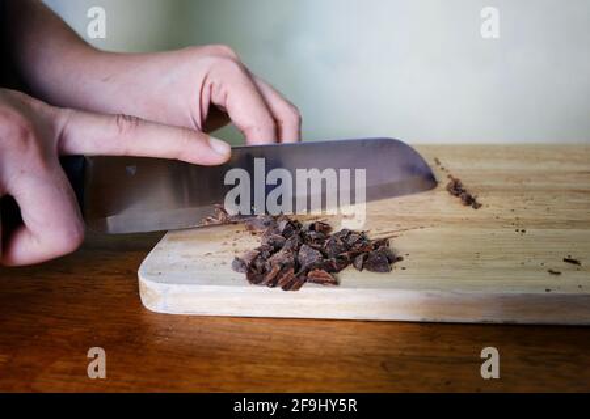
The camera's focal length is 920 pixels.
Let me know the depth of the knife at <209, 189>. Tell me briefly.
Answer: Roughly 45.7 centimetres from the viewpoint.
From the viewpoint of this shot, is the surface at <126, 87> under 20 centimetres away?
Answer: No.
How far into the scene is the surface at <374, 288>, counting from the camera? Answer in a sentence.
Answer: It's roughly 37.8 centimetres from the lens.
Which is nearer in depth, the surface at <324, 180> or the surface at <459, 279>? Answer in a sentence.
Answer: I'd say the surface at <459, 279>.
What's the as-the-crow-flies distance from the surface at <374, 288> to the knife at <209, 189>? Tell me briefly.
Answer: Somewhere around 11.7 centimetres.
